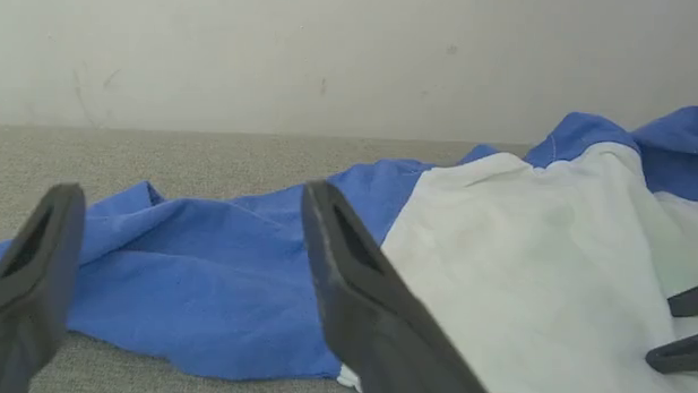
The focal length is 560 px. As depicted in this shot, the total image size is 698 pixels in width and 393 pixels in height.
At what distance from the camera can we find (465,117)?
643 mm

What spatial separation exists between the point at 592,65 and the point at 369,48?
22.9cm

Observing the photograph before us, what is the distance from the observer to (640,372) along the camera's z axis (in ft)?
0.901

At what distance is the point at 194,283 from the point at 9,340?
0.191 metres

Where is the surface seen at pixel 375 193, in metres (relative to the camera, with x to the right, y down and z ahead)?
(0.014, -0.002, 0.353)

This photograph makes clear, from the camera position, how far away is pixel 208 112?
0.590 m

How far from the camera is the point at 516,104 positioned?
2.108 feet

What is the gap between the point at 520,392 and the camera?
26.4 cm

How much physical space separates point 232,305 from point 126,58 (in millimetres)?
378

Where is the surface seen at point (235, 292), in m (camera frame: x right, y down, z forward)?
(-0.053, 0.046, 0.269)

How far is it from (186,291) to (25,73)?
0.414 metres

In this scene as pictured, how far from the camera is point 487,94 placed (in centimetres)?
63.0

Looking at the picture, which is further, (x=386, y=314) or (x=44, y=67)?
(x=44, y=67)

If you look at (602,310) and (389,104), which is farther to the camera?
(389,104)

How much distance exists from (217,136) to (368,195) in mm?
154

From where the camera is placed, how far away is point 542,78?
0.629m

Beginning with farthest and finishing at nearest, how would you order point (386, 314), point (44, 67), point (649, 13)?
point (649, 13), point (44, 67), point (386, 314)

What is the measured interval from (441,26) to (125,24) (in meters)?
0.318

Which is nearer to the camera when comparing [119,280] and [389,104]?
[119,280]

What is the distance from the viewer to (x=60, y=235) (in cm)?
9.0

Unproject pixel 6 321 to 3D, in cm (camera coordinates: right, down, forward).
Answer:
(-4.9, 1.9, 7.5)

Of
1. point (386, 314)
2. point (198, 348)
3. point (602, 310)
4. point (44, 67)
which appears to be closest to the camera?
point (386, 314)

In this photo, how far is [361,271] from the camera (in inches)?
3.37
